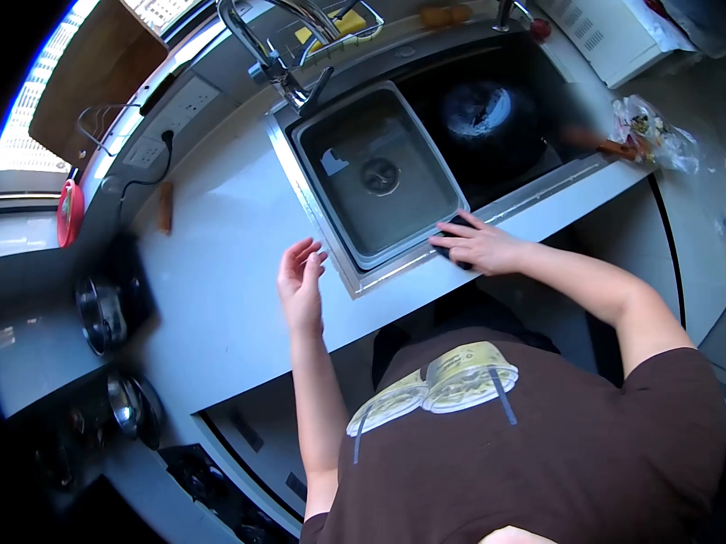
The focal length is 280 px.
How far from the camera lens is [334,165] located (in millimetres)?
795

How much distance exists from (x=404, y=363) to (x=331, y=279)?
228 millimetres

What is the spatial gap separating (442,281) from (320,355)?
10.42 inches

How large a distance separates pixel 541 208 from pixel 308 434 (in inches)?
22.58

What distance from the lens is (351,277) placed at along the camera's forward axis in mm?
537

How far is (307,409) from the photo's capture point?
339mm

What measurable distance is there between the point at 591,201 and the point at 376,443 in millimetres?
625

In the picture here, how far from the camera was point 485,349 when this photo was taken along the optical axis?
0.23m

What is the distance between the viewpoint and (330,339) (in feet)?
1.83

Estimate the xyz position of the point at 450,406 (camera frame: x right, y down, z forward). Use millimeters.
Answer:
(66, 107, 194)

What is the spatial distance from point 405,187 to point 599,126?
1.681 ft

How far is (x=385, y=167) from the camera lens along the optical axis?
616mm

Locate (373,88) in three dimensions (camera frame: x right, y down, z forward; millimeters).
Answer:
(9, -384, 493)

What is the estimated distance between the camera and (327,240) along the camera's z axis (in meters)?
0.54

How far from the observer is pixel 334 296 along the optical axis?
0.55 m

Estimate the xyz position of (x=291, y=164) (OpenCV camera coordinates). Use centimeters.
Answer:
(-15.3, -21.9, 53.1)

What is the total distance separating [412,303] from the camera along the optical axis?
51.5cm
